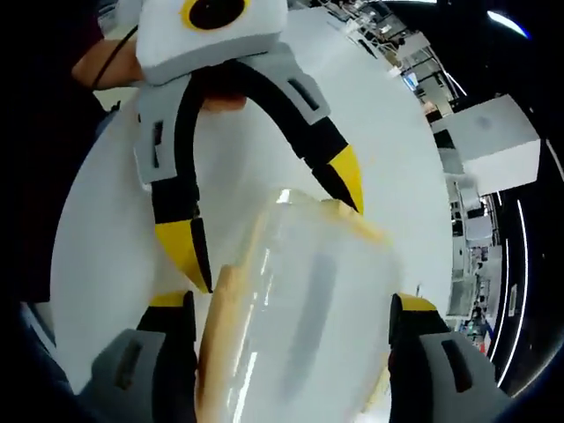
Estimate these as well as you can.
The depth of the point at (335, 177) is 4.3 in.
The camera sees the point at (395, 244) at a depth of 11.2 in.
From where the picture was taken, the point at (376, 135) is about 13.1 in away.
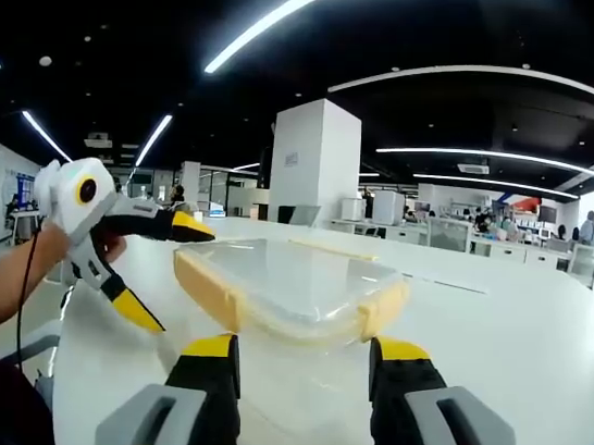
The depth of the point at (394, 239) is 92.0 in.
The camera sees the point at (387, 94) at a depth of 110.5 in.
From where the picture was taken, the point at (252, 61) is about 94.4 in away.
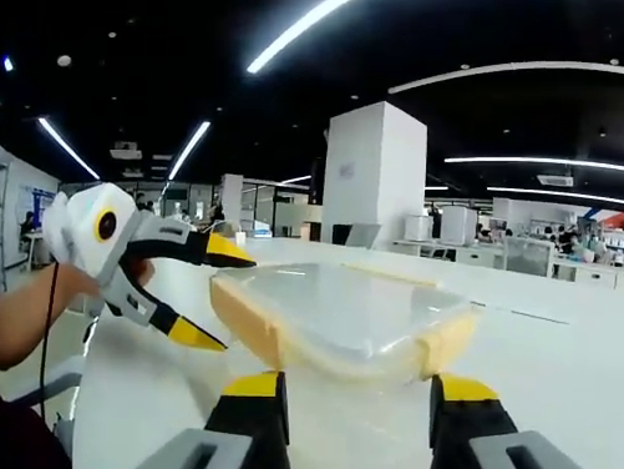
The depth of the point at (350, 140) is 134.1 in.
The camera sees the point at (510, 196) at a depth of 185.5 in.
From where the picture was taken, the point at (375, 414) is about 5.6 in away.
